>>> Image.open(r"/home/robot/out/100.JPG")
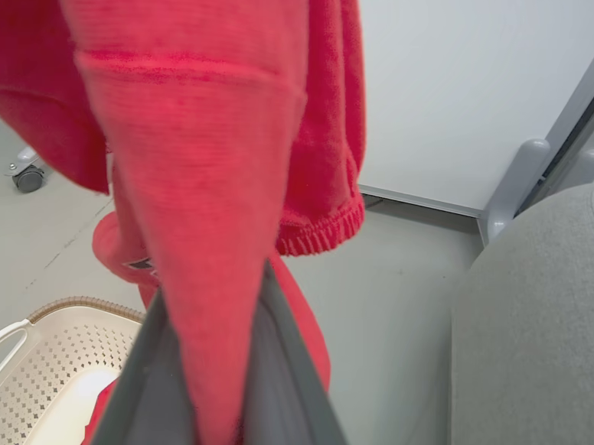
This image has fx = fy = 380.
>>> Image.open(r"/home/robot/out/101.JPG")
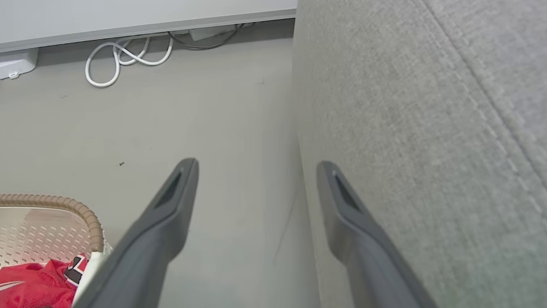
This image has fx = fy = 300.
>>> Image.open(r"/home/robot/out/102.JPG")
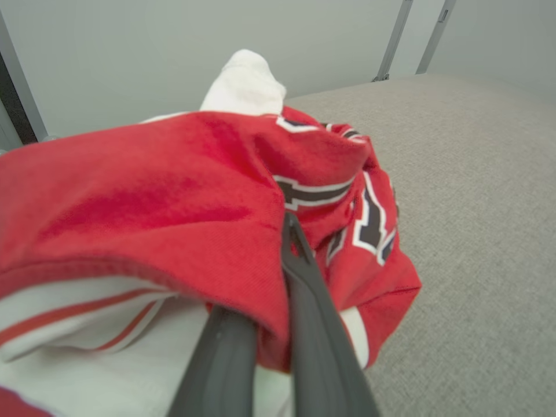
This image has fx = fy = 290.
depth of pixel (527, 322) It's 18.0 centimeters away.
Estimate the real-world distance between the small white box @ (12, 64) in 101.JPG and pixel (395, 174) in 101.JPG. ~85.0 centimeters
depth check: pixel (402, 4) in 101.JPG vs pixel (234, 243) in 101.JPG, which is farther Pixel (234, 243) in 101.JPG, I'd say.
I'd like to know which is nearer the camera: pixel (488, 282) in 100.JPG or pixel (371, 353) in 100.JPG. Going with pixel (488, 282) in 100.JPG.
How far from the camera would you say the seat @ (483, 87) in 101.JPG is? About 10.7 centimeters.
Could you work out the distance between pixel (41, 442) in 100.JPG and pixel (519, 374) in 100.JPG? Looks like 53.1 centimeters.
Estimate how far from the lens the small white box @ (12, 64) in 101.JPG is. Somewhere near 64.0 centimeters.
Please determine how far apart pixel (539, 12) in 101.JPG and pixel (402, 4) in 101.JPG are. approx 5.9 centimeters
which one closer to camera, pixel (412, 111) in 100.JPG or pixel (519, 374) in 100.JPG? Pixel (519, 374) in 100.JPG is closer.
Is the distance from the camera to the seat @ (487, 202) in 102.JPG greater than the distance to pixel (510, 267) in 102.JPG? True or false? true
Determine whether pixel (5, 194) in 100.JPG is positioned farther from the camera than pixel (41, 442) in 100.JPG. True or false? true
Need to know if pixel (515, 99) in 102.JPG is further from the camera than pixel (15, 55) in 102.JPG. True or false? true
